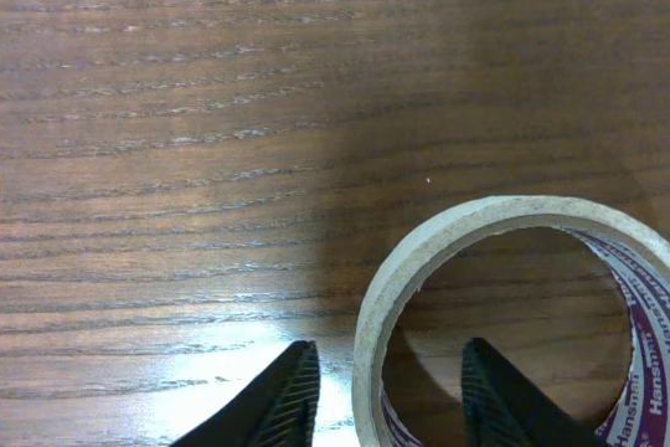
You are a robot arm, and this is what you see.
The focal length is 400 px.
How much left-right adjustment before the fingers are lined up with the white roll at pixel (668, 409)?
7 centimeters to the right
